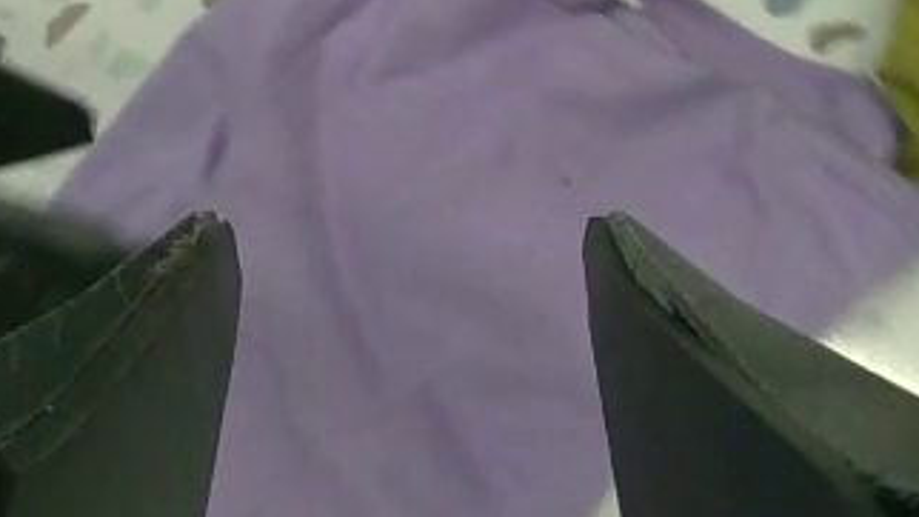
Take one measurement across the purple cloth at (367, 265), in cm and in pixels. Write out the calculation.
Real size: about 25.2 cm
Edges: (167, 60), (598, 501)
Apparent size = sqrt((598 - 167)^2 + (501 - 60)^2) = 617 px
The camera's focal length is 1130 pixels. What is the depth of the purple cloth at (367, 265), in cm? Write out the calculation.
Distance from the camera = focal length * real size / apparent size = 1130 * 25.2 / 617 = 46.2 cm
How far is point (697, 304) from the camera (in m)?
0.11
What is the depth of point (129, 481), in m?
0.10
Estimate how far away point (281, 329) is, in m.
0.44
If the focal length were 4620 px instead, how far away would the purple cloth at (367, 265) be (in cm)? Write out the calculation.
Distance from the camera = focal length * real size / apparent size = 4620 * 25.2 / 617 = 188.7 cm
